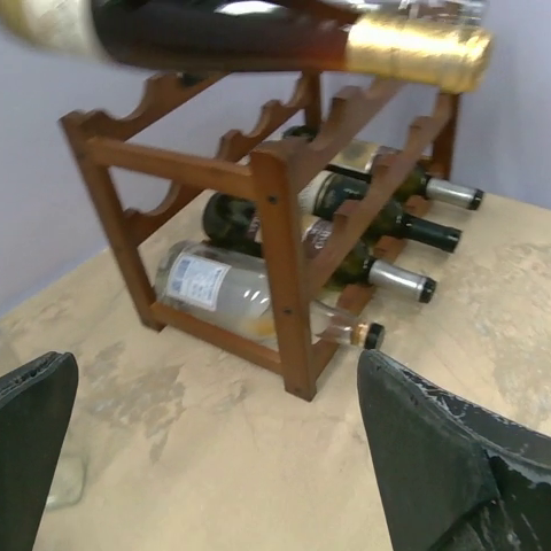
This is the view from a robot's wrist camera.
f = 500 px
How far the fingers are from the rack at pixel [279, 184]?
Answer: approx 8.2 in
How far apart are the fingertips and the held bottle at pixel [229, 30]?
Answer: I'd put it at 7.7 in.
